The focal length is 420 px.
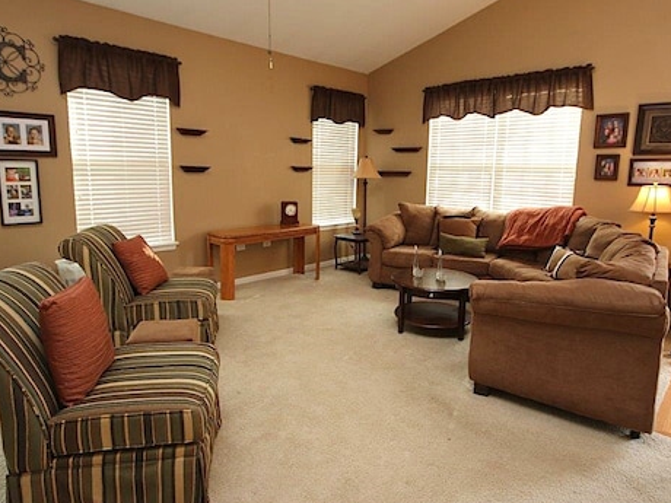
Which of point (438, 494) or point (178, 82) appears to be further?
point (178, 82)

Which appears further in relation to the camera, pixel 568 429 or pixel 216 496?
pixel 568 429

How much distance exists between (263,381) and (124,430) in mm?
1272

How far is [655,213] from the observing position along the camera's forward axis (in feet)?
13.1

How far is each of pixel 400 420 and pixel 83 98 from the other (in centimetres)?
373

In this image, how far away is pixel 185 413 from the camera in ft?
5.57

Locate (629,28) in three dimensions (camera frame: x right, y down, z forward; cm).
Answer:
(291, -221, 409)

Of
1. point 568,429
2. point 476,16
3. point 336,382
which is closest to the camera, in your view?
point 568,429

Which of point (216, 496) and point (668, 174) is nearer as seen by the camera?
point (216, 496)

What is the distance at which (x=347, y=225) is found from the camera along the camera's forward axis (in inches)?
252

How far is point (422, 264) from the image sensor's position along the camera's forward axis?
4.77 m

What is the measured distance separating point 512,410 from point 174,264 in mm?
3535

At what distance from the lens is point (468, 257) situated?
4.63m

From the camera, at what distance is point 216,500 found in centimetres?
187

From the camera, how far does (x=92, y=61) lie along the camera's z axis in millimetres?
3653

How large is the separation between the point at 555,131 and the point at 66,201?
508 cm

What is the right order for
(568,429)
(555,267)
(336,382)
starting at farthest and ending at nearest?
(555,267), (336,382), (568,429)

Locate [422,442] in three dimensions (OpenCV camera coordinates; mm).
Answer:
(452, 989, 2267)

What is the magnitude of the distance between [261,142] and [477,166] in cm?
277

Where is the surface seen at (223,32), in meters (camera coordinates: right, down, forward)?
(-1.21, -2.37, 4.46)

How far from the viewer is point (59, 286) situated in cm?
210

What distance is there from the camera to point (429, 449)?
2209 millimetres

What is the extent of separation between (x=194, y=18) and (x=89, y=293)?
3307 millimetres
